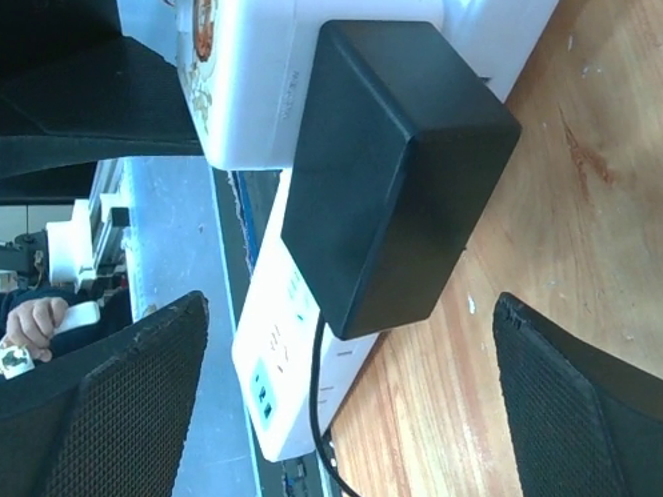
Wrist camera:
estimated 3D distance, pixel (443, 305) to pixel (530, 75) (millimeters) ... 93
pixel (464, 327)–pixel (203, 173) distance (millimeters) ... 340
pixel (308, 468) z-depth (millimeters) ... 351
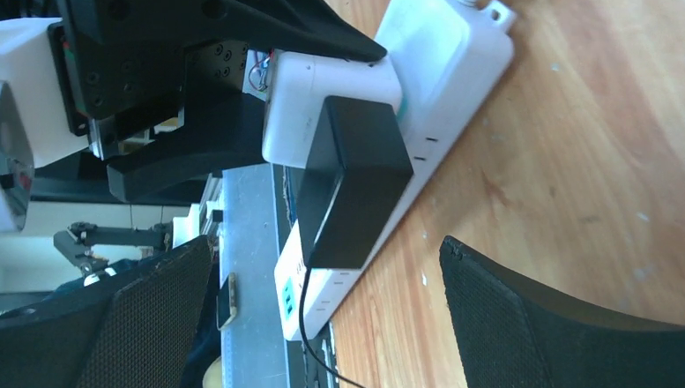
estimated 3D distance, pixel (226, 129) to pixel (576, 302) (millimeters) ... 177
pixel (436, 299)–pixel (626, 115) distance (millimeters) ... 128
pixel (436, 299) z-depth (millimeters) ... 214
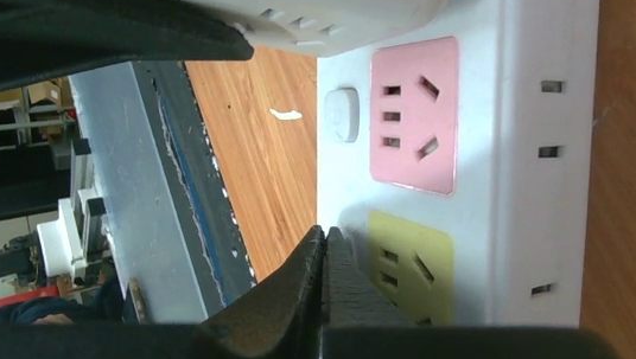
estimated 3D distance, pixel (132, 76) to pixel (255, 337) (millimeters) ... 496
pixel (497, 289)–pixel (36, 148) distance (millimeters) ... 5836
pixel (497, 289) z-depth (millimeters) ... 98
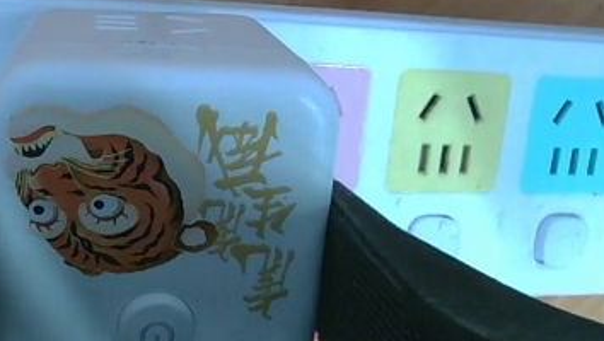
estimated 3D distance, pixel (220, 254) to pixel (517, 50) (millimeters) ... 126
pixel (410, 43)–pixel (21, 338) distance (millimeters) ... 124
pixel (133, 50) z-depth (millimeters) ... 111
